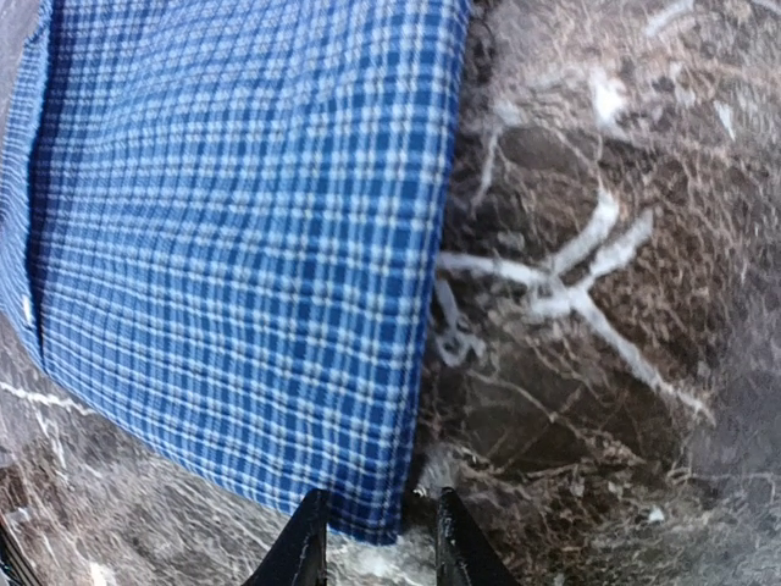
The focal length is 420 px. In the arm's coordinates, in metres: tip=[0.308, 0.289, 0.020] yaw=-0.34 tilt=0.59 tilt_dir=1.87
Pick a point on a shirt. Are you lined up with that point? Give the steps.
Shirt: pixel (226, 170)
Spot straight below the gripper: (381, 505)
Error right in the image ≈ -0.043 m
Error up in the image ≈ 0.087 m
Image right, in the arm's axes = (cos(yaw), sin(yaw)) = (cos(-0.34), sin(-0.34)) = (0.943, -0.333)
Image up, in the arm's axes = (-sin(yaw), cos(yaw)) = (0.333, 0.943)
Move = error right × image right + error up × image up = -0.043 × (0.943, -0.333) + 0.087 × (0.333, 0.943) = (-0.012, 0.096) m
New position = tip + move = (0.308, 0.289) + (-0.012, 0.096) = (0.296, 0.385) m
Distance to move = √((-0.012)² + 0.096²) = 0.097 m
Lined up (within 0.02 m)? 0.097 ≥ 0.02, so no
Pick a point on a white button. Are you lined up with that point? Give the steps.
White button: pixel (28, 320)
Spot straight below the gripper: (381, 505)
Error right in the image ≈ -0.149 m
Error up in the image ≈ 0.043 m
Image right, in the arm's axes = (cos(yaw), sin(yaw)) = (cos(-0.34), sin(-0.34)) = (0.943, -0.333)
Image up, in the arm's axes = (-sin(yaw), cos(yaw)) = (0.333, 0.943)
Move = error right × image right + error up × image up = -0.149 × (0.943, -0.333) + 0.043 × (0.333, 0.943) = (-0.126, 0.090) m
New position = tip + move = (0.308, 0.289) + (-0.126, 0.090) = (0.182, 0.379) m
Distance to move = √((-0.126)² + 0.090²) = 0.155 m
Lined up (within 0.02 m)? 0.155 ≥ 0.02, so no
